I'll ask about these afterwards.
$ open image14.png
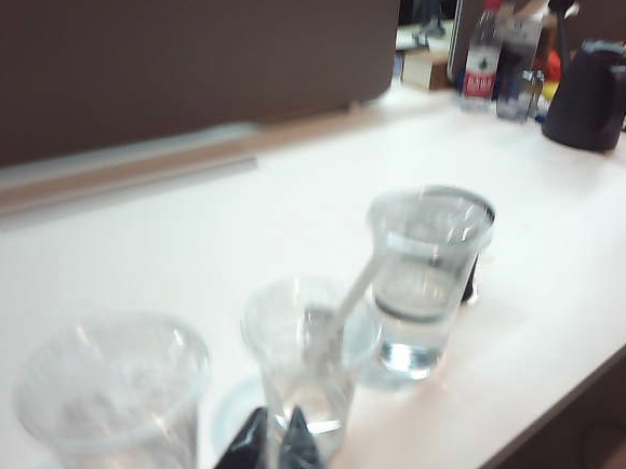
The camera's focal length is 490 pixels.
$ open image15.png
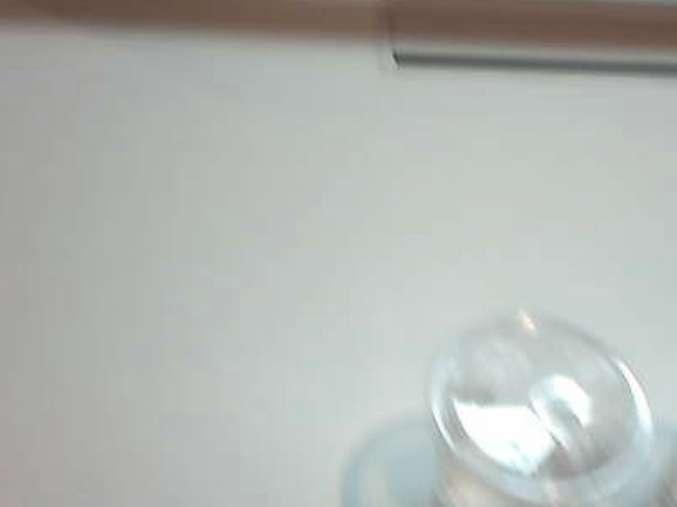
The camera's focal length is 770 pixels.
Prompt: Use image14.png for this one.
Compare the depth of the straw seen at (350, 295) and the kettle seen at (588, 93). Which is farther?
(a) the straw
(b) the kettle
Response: (b)

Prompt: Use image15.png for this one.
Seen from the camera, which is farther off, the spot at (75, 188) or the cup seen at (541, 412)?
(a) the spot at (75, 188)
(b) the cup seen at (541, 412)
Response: (a)

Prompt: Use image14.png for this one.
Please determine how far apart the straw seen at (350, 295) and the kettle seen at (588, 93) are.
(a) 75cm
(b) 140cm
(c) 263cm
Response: (a)

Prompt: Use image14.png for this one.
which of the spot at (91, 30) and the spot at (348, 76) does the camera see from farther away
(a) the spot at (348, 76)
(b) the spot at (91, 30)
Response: (a)

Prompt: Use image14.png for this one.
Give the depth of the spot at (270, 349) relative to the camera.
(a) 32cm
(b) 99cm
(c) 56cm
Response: (a)

